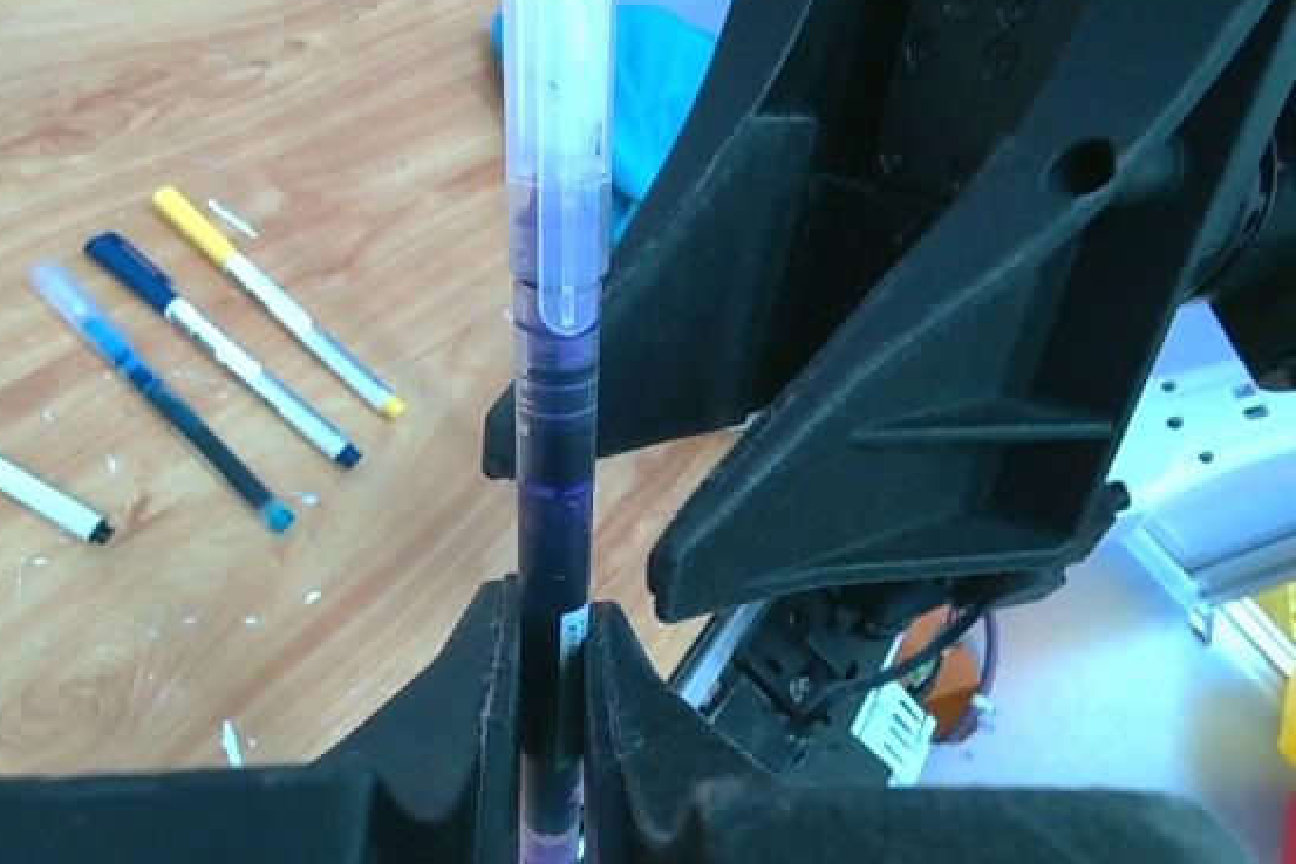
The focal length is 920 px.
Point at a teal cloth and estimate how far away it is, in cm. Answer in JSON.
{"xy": [664, 57], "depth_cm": 57.9}
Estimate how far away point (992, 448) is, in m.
0.151
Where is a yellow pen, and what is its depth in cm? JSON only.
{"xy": [205, 235], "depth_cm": 39.9}
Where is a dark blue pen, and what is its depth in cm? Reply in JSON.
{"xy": [69, 298], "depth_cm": 36.2}
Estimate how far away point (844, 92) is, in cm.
16.7
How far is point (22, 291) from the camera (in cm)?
35.7
